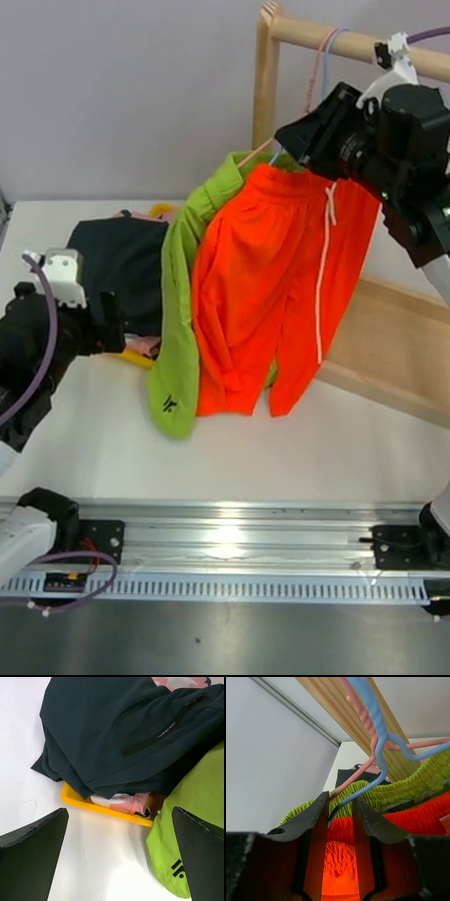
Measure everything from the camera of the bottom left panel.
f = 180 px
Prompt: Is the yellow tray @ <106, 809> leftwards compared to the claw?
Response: yes

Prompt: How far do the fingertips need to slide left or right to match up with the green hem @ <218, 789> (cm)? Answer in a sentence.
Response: The lateral move that lines the hand up with the green hem @ <218, 789> is 10.9cm right.

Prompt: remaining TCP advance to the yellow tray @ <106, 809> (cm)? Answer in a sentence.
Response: The forward offset of the yellow tray @ <106, 809> from the gripper's fingertips along the gripper's axis is 11.0cm.

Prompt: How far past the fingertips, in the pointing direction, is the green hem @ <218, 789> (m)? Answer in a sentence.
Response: The approach-axis offset between the TCP and the green hem @ <218, 789> is 0.046m.

